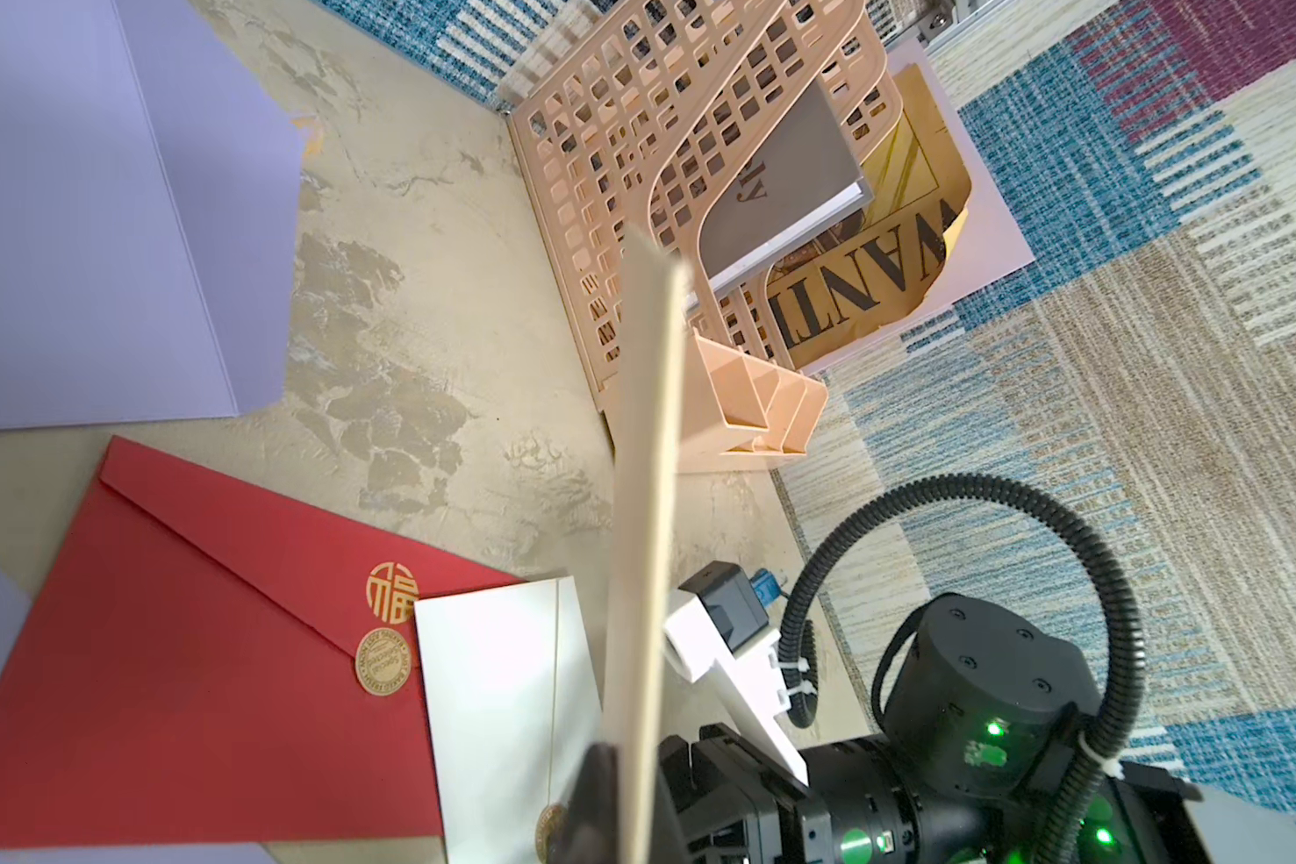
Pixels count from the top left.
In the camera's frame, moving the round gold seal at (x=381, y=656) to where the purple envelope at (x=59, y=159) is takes 4 in left, 7 in up and 1 in back.
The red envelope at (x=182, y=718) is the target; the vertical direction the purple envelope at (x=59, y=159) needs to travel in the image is down.
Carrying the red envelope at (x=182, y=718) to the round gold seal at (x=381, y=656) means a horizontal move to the right in the frame.
